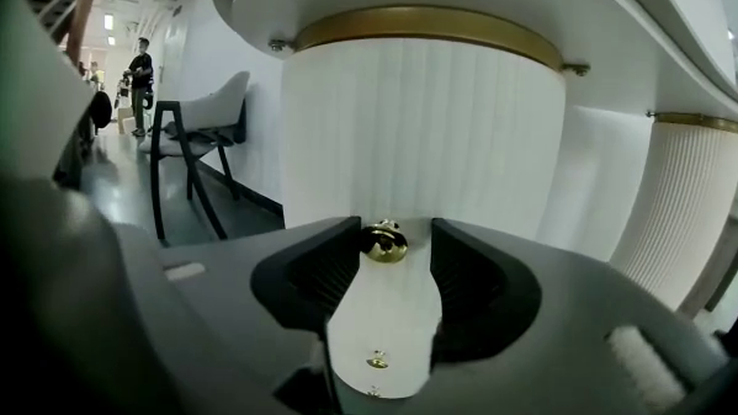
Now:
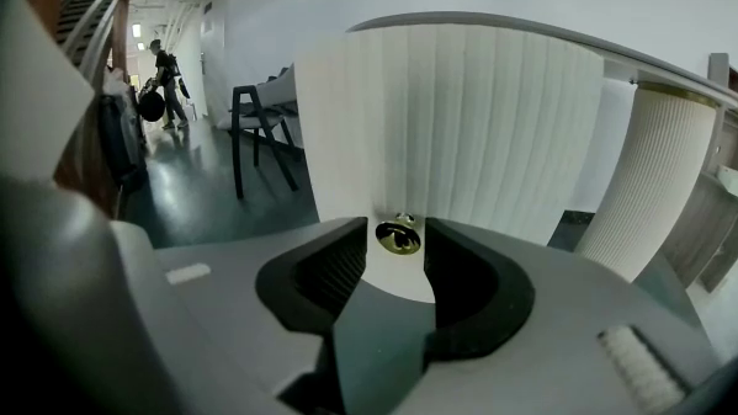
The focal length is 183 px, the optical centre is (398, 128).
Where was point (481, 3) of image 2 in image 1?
hidden
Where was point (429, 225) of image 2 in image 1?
on the gripper
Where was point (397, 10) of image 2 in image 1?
hidden
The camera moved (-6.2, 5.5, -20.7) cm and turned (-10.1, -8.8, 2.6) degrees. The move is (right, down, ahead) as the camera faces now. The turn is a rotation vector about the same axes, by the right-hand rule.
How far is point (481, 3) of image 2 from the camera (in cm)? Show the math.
Same point in image 1: hidden, so can't triangulate
Depth ≈ 65.4 cm
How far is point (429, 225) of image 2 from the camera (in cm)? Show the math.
Same point in image 1: it moves with the camera, so can't triangulate
Depth ≈ 9.1 cm
